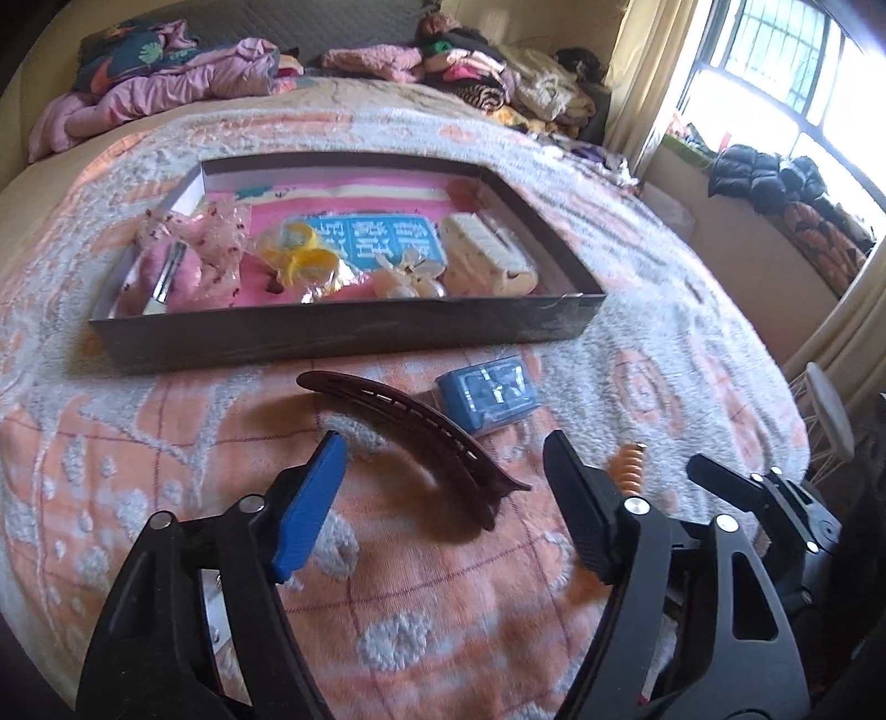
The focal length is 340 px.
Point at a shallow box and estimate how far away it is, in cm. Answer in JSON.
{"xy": [235, 336], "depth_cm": 13.5}
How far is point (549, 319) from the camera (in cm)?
19.5
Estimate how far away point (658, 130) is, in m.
1.186
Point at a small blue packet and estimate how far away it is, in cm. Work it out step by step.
Position in the image: (487, 396)
Edge pixels: (474, 365), (499, 427)
Size in the image = √((499 − 474)² + (427 − 365)²) = 67 px
Physical size ≈ 3.0 cm
Distance from the camera = focal length × physical size / size in the image = 340 × 3.0 / 67 = 15.2 cm
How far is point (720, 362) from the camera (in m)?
0.269
